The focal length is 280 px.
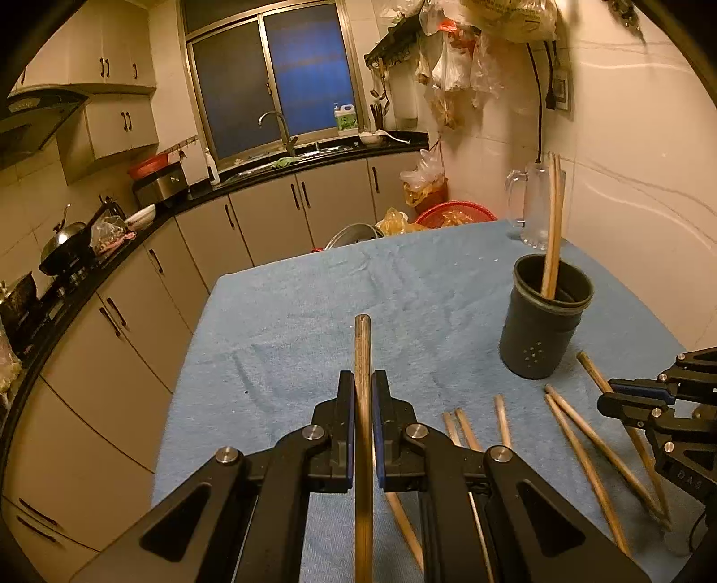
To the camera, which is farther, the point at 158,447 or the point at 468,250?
the point at 158,447

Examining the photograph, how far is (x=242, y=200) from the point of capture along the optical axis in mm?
1253

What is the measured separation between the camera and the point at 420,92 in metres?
1.04

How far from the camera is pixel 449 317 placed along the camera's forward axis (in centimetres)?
32.3

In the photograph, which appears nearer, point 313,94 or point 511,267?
point 511,267

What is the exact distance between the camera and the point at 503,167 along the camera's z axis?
0.72m

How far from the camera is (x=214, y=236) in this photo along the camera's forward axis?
52.55 inches

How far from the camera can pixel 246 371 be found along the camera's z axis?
299 millimetres

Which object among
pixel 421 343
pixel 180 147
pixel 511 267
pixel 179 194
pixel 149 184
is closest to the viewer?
pixel 421 343

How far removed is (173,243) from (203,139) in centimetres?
87.5

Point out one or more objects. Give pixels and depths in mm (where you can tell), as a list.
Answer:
- dark chopstick [362, 350]
- holder [545, 328]: 192 mm
- blue towel [314, 305]: 380 mm

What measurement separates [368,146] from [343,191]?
0.940 ft

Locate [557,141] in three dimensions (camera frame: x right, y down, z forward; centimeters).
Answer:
(48.9, -41.0, 45.0)

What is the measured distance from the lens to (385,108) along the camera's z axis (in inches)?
56.04

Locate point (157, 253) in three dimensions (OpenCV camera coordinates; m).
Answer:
(-0.949, -0.259, 1.034)

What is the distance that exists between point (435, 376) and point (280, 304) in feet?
0.81

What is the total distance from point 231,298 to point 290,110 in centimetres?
172.7

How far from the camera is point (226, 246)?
4.554ft
